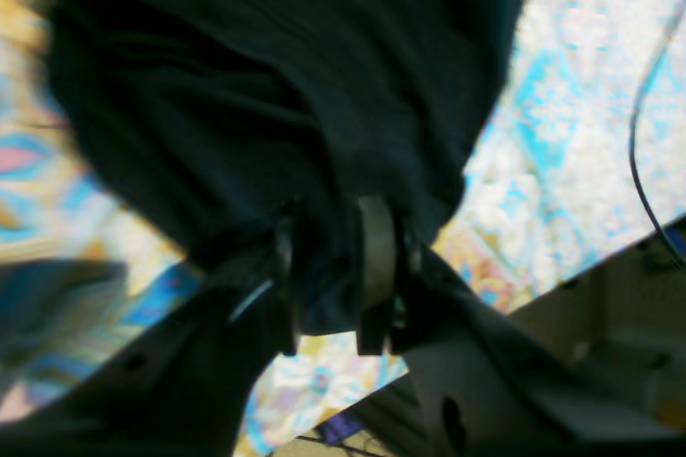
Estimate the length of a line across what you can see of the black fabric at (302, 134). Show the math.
Real span ≈ 20.8 cm
Edges: (76, 134), (477, 134)
Span in the image = 477 - 76 = 401 px
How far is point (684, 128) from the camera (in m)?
0.470
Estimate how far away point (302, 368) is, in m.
0.188
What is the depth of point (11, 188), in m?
0.123
